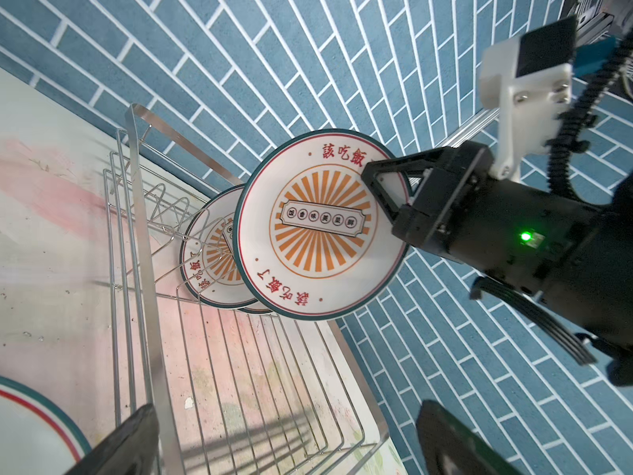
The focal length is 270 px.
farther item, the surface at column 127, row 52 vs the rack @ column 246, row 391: The surface at column 127, row 52.
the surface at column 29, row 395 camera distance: 13.8 centimeters.
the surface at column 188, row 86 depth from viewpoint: 44.5 centimeters.
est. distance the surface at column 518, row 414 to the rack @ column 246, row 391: 61.9 centimeters.
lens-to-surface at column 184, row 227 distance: 43.1 centimeters.
